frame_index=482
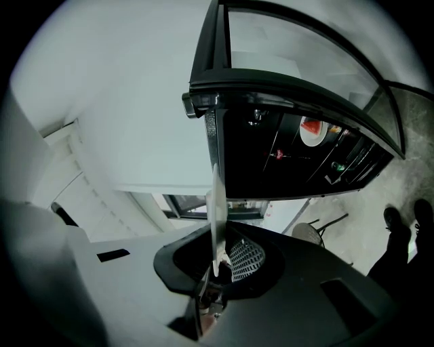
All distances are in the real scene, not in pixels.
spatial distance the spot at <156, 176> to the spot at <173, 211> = 1.00 m
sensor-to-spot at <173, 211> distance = 1.53 m
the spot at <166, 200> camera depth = 1.36 m
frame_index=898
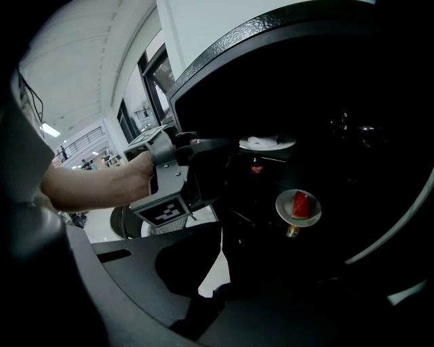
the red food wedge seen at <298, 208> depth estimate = 0.23 m
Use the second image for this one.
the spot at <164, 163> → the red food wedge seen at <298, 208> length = 0.31 m
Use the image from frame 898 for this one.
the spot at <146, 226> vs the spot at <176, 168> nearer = The spot at <176, 168>
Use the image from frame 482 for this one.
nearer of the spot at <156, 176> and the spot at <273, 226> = The spot at <156, 176>
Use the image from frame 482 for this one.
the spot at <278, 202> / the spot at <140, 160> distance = 1.46 m
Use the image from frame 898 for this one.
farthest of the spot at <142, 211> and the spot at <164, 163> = The spot at <164, 163>
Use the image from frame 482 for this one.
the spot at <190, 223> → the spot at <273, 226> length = 1.44 m
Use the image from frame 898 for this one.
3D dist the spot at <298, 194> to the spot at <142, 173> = 0.36 m
